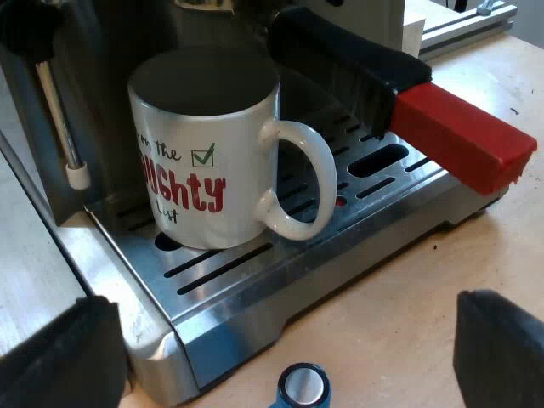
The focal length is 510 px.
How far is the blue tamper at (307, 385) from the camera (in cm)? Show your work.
True size ≈ 2.4 cm
Edges: (277, 385), (329, 385)
Size in the image = 329 − 277 = 52 px
Distance = focal length × true size ÷ size in the image = 510 × 2.4 ÷ 52 = 23.5 cm
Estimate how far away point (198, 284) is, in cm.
30.0
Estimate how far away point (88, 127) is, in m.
0.304
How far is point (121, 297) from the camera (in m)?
0.291
